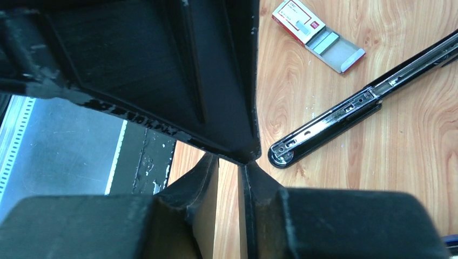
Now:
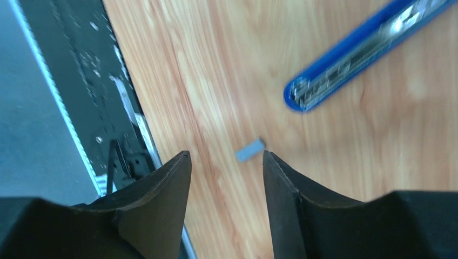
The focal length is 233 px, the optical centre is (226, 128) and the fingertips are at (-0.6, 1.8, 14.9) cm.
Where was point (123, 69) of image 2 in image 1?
[164, 181]
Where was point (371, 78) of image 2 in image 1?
out of view
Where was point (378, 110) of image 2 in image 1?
out of view
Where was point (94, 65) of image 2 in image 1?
[148, 167]
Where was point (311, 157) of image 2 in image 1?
out of view
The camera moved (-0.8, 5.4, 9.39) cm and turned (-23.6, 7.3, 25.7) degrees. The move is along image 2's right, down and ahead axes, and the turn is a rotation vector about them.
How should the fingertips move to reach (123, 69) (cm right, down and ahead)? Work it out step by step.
Match in image 1: (164, 181)
Lens distortion: small
With the camera's turn undone = (164, 181) rotated by (23.6, -7.3, -25.7) degrees = (142, 116)
Disparity in y = 116 − 69 = 47 px
Pixels from centre = 116 − 128 = -12 px
Depth = (focal length × move down − pixels from centre × move ahead) / disparity = (233 × 5.4 − (-12) × 9.39) / 47 = (1258.2 − (-112.68)) / 47 = 1370.88 / 47 = 29.2 cm
Right of the camera = (x − centre x) × depth / focal length = (123 − 226) × 29.2 / 233 = -12.9 cm
Down from the camera = (y − centre y) × depth / focal length = (69 − 128) × 29.2 / 233 = -7.4 cm
From the fingertips = (right, down, depth) − fingertips = (-12.9, -7.4, 29.2) − (-0.6, 1.8, 14.9) = (-12.3, -9.2, 14.3) cm
Between the fingers? no
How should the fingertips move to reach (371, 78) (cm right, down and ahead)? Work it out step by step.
Match in image 1: out of view, so can't triangulate
Estimated depth ≈ 21.8 cm
Right of the camera = (x − centre x) × depth / focal length = (371 − 226) × 21.8 / 233 = 13.6 cm
Down from the camera = (y − centre y) × depth / focal length = (78 − 128) × 21.8 / 233 = -4.7 cm
From the fingertips = (right, down, depth) − fingertips = (13.6, -4.7, 21.8) − (-0.6, 1.8, 14.9) = (14.2, -6.5, 6.9) cm
Between the fingers? no
